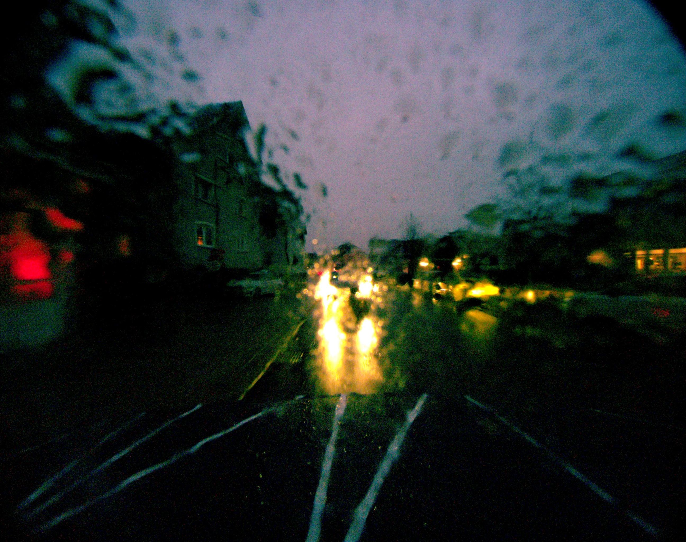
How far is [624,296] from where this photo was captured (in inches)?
199

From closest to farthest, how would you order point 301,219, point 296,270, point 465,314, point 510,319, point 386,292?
point 510,319 → point 465,314 → point 386,292 → point 296,270 → point 301,219

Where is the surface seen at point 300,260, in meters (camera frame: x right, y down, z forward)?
(-5.17, -1.54, 28.48)

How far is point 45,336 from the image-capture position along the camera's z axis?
4.73 m

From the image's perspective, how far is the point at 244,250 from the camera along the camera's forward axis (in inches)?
628

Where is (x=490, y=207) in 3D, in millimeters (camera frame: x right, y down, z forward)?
(5366, -2435, 8876)

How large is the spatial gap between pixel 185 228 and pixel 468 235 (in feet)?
134

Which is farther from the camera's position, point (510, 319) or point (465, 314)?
point (465, 314)

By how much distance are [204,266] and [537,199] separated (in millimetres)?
14306

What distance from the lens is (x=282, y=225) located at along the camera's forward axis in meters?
23.7

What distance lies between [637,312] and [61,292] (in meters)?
11.7

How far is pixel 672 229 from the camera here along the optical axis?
18056 mm

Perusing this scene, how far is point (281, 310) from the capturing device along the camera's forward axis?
1017 cm

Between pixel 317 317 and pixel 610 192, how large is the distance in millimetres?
31293

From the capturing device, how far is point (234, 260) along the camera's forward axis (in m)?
14.6

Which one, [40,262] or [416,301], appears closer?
[40,262]

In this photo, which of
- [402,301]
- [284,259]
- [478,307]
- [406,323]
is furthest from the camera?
[284,259]

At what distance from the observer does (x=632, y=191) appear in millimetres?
21417

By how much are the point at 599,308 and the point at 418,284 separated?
12383 mm

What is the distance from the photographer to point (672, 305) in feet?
14.1

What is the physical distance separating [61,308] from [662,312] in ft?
38.5

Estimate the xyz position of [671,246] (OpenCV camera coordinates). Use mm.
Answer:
(25993, -2144, 19165)

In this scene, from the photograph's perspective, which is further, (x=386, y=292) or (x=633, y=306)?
(x=386, y=292)
